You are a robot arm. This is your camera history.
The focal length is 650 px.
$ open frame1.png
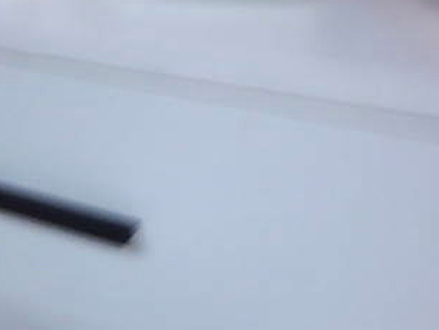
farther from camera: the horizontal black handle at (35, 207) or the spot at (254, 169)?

horizontal black handle at (35, 207)

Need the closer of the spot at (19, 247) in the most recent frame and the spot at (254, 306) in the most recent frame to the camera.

spot at (254, 306) in the most recent frame

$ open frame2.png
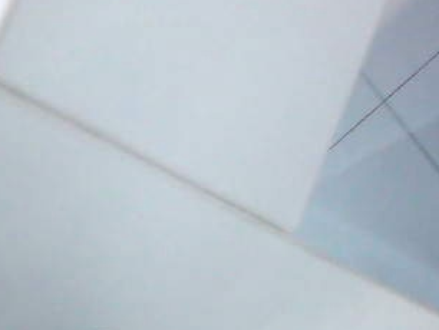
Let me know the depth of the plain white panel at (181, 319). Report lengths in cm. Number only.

11.1

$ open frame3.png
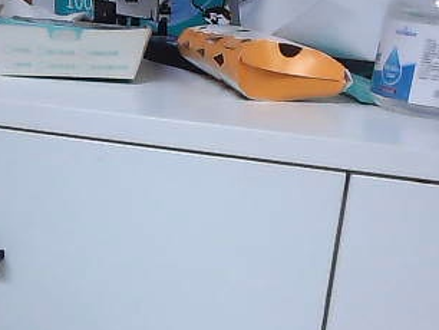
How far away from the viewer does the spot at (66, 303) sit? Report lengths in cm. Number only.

45.2

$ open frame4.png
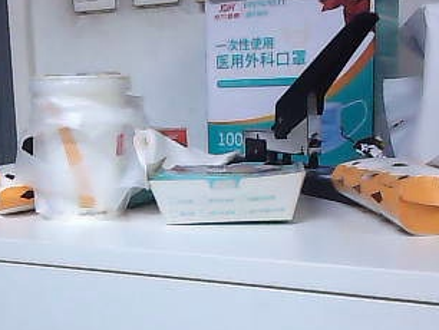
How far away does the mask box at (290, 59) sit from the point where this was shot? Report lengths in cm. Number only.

90.4

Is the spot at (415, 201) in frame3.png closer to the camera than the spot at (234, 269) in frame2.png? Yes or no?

No.

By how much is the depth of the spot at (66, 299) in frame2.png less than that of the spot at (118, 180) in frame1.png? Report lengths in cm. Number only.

25.5

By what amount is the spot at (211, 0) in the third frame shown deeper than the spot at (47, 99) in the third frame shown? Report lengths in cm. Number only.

42.1

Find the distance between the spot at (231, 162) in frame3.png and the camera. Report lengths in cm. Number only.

40.8

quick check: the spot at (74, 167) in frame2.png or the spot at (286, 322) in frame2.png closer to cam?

spot at (74, 167) in frame2.png

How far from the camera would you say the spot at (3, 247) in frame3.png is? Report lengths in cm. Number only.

44.8

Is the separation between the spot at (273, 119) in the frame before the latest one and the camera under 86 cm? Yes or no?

Yes.

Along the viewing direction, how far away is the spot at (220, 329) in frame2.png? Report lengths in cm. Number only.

11.6

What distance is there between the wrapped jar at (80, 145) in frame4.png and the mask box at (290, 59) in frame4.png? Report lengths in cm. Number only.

43.8

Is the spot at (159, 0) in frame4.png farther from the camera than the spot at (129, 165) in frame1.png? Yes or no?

Yes.

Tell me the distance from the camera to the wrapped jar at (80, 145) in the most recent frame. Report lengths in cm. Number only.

54.4

